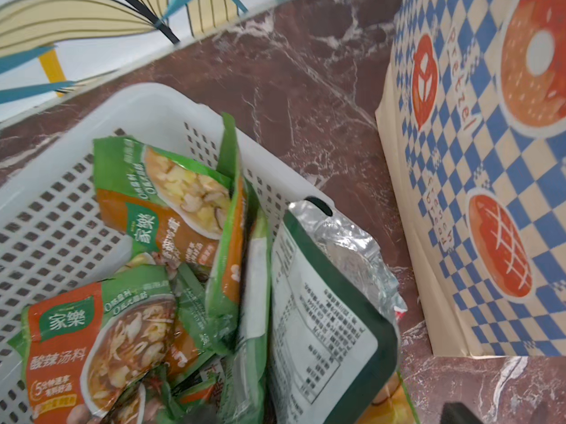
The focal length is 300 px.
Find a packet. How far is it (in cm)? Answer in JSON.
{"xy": [91, 340], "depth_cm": 26.4}
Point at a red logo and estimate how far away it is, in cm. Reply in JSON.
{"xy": [425, 78], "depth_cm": 19.2}
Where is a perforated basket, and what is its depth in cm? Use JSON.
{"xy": [31, 246], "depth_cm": 24.5}
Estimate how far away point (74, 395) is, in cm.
24.3
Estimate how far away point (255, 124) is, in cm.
37.7
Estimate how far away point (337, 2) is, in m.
0.445
